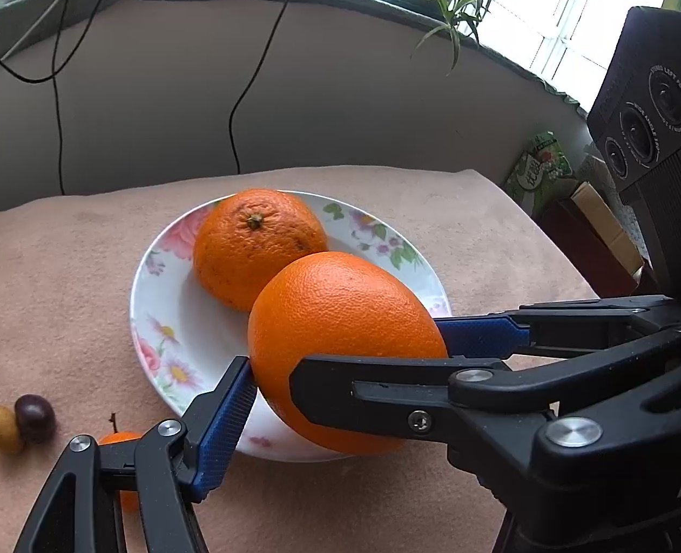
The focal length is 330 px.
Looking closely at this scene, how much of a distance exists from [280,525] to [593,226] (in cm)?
83.5

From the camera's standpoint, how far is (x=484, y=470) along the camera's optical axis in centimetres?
4.3

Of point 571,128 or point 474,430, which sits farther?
point 571,128

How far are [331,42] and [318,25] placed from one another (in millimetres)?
31

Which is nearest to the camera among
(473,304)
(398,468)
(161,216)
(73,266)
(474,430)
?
(474,430)

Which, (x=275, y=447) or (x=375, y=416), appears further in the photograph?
(x=275, y=447)

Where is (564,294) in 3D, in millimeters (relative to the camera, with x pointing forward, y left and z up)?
(294, -237, -20)

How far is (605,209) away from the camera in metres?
0.581

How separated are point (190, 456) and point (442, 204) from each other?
336 mm

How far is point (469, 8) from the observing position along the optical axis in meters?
0.282

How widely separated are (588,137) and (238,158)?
1.051m

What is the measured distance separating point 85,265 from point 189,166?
0.818ft

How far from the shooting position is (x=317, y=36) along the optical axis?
0.334m

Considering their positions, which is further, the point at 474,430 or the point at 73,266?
the point at 73,266

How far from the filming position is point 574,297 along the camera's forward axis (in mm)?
298

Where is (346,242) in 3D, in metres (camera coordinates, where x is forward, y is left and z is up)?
(0.229, -0.004, 0.024)

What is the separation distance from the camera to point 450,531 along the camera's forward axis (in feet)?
0.409

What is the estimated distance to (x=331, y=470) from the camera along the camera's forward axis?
0.139m

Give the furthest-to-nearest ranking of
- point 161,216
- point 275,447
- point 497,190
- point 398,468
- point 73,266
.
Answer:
point 497,190
point 161,216
point 73,266
point 398,468
point 275,447

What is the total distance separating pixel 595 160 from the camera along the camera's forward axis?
846 mm

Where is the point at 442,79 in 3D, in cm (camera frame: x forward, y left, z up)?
(46.0, -16.6, 32.7)

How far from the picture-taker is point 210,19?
26.2cm

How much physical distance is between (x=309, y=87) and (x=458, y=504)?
455 millimetres
